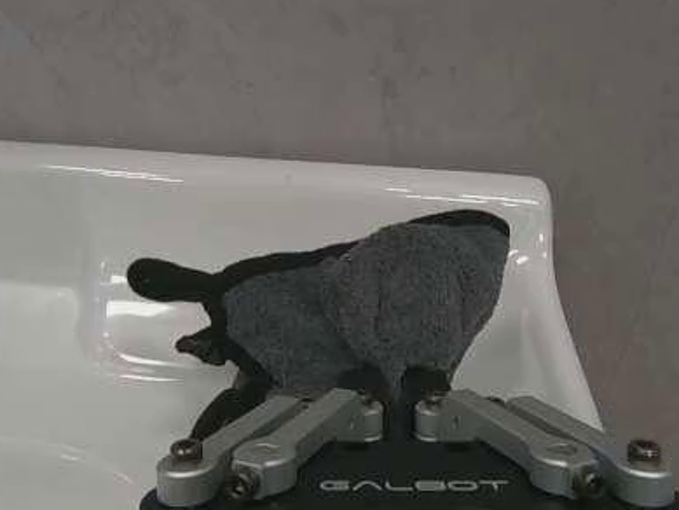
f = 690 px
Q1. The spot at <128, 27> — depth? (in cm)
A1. Estimated at 30.3 cm.

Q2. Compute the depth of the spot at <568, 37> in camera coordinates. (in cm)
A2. 30.0 cm, roughly.

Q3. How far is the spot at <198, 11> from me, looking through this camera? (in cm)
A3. 29.8 cm, roughly.

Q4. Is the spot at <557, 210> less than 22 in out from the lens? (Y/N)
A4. Y

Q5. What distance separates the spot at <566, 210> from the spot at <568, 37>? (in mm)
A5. About 93 mm apart.

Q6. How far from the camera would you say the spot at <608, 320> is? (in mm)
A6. 396 mm from the camera.

